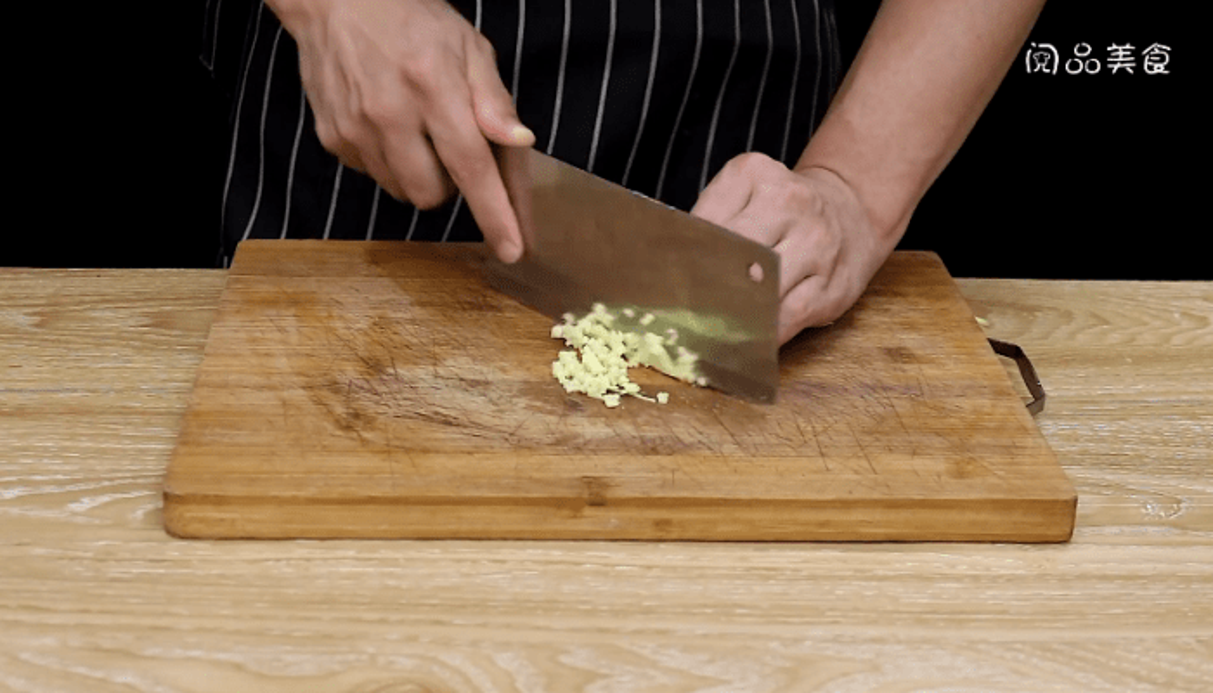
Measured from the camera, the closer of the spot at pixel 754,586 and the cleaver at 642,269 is the spot at pixel 754,586.
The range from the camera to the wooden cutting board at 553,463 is 116.1 cm.
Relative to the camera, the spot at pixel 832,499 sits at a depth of 113.8 cm.
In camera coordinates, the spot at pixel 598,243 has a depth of 130.3 cm.
